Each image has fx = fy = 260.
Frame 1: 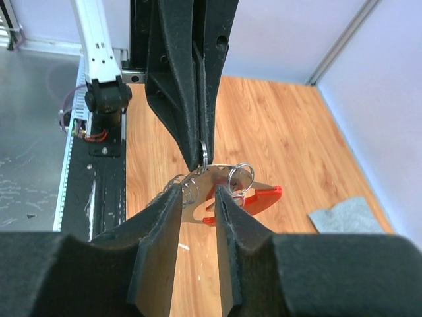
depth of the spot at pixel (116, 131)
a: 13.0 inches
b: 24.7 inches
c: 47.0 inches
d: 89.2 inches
b

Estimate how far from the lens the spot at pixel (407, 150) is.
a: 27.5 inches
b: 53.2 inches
a

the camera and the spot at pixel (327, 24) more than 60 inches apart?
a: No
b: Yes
a

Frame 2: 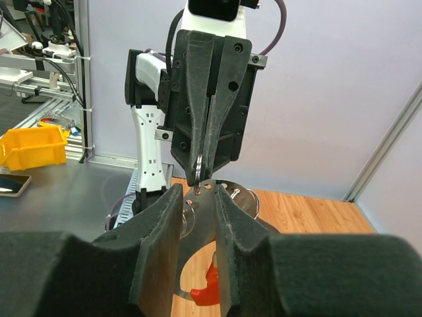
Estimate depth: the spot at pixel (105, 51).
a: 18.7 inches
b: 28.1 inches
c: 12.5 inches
b

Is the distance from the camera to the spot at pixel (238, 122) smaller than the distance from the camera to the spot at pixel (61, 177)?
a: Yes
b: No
a

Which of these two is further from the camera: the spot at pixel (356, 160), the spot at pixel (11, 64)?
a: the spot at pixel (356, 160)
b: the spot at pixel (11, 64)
a

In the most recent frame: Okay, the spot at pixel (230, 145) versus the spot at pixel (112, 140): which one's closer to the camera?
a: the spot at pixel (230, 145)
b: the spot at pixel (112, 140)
a

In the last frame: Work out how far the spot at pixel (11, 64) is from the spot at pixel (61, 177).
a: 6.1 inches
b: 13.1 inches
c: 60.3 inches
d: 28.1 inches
b

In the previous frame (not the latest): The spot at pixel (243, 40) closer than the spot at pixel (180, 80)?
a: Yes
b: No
b

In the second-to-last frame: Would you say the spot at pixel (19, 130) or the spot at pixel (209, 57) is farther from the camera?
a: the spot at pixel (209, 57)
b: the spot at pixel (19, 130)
b

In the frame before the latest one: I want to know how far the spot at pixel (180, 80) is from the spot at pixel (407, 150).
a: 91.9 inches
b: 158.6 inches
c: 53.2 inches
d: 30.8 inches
d

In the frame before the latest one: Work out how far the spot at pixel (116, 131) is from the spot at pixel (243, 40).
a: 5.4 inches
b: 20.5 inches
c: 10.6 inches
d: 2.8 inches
b

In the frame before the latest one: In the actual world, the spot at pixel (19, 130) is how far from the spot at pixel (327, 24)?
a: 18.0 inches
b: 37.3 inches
b

